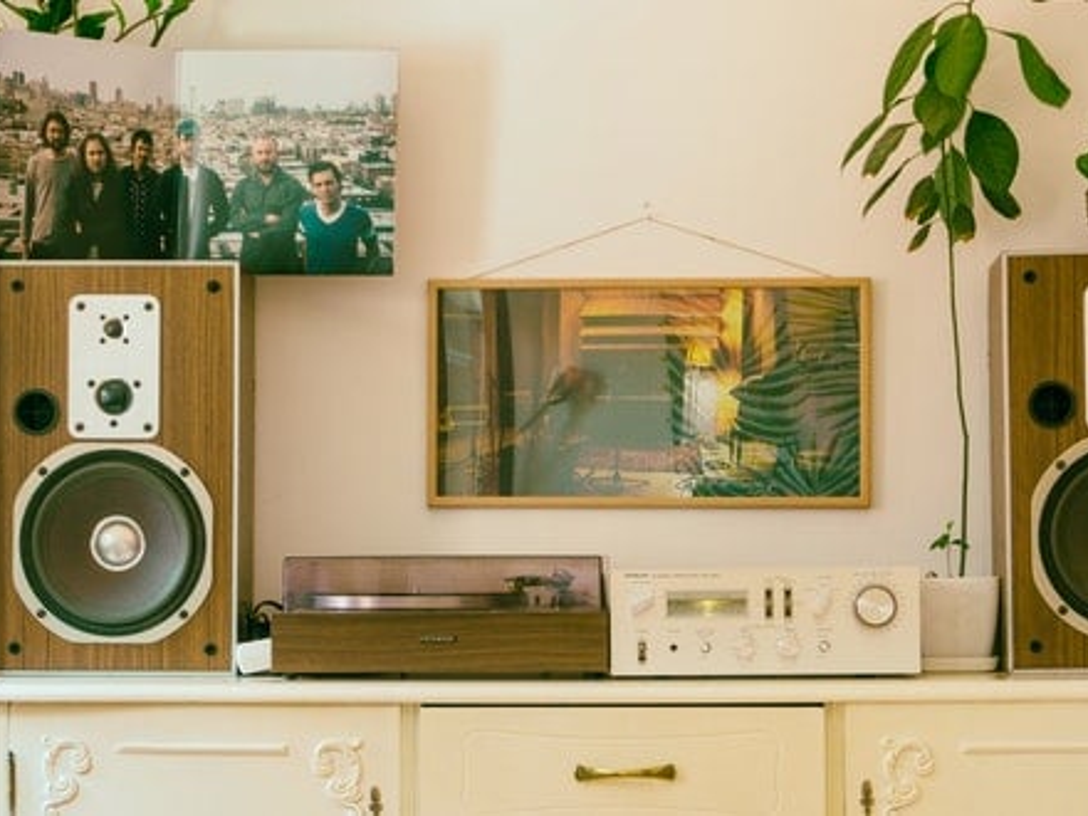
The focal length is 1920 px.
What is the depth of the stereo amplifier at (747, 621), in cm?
243.9
